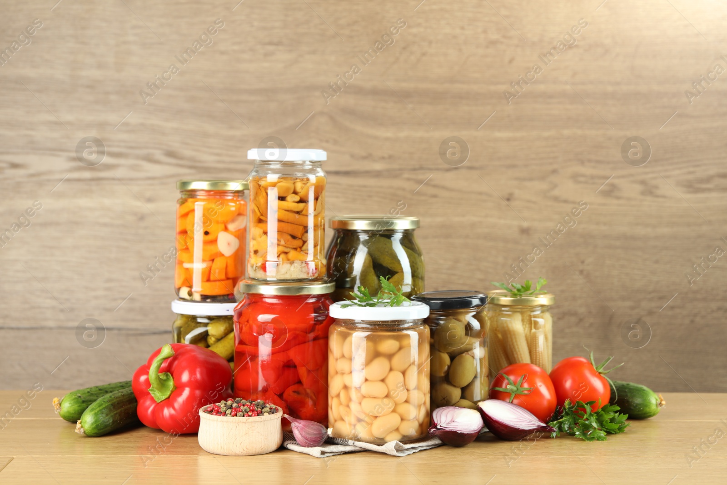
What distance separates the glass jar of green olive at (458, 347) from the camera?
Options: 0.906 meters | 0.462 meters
0.906 meters

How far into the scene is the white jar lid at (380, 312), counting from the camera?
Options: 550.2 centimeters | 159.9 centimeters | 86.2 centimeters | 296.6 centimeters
86.2 centimeters

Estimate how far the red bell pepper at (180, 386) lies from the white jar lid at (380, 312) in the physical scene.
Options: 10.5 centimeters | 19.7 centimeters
19.7 centimeters

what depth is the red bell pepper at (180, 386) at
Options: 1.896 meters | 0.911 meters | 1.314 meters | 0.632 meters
0.911 meters

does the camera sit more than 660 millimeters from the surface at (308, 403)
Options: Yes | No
Yes

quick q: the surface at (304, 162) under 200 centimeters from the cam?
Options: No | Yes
Yes

